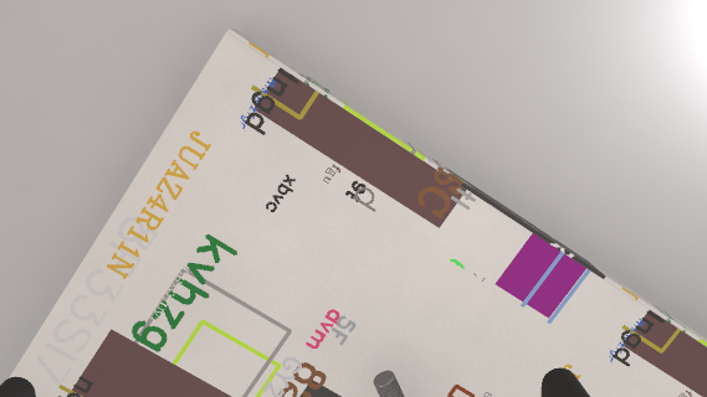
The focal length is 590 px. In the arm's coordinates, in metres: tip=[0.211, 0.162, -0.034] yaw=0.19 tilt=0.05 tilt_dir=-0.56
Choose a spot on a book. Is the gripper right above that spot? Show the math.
Book: at (342, 289)
Where the gripper would land: (297, 290)
Offset right in the picture ≈ 0.011 m
Offset up in the picture ≈ 0.000 m
Picture right, in the arm's axes = (cos(yaw), sin(yaw)) = (cos(0.19), sin(0.19)) = (0.982, 0.189)
Picture up, in the arm's axes = (-sin(yaw), cos(yaw)) = (-0.189, 0.982)
Move = offset right × picture right + offset up × picture up = 0.011 × (0.982, 0.189) + 0.000 × (-0.189, 0.982) = (0.011, 0.002) m
Goal = tip + move = (0.211, 0.162) + (0.011, 0.002) = (0.222, 0.164) m
Length of the move = √(0.011² + 0.002²) = 0.011 m
Lined up (within 0.02 m)? 0.011 < 0.02, so yes
